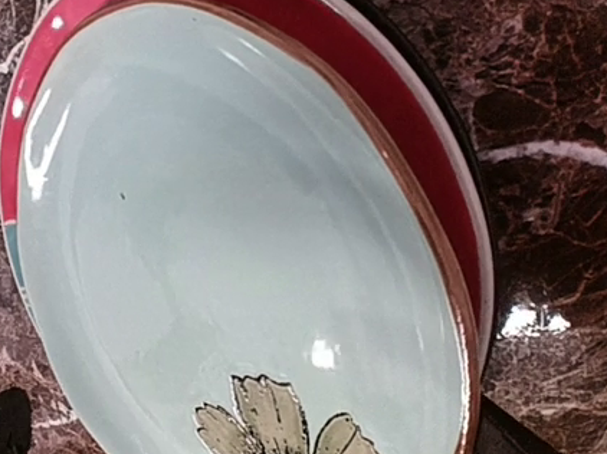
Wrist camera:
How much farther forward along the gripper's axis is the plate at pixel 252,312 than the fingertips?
5.0cm

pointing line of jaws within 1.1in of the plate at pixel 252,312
yes

